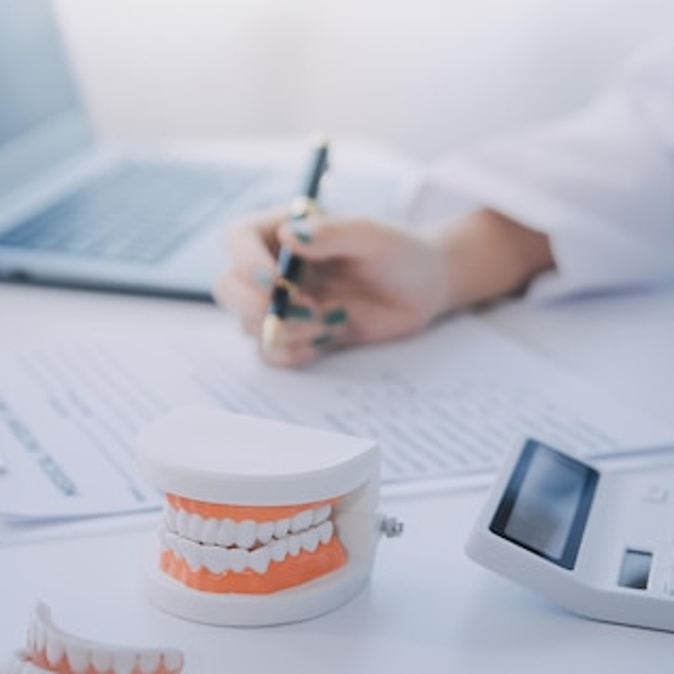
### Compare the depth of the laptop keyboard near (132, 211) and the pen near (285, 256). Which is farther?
The laptop keyboard sits farther back.

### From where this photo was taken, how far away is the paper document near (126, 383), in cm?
Roughly 98.8 cm from the viewpoint.

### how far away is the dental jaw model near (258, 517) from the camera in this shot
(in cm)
It's about 79.0 cm away.

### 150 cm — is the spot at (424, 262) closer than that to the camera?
Yes.

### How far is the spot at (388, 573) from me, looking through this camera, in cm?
83.5 cm from the camera.

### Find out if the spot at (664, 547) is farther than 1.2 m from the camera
No.

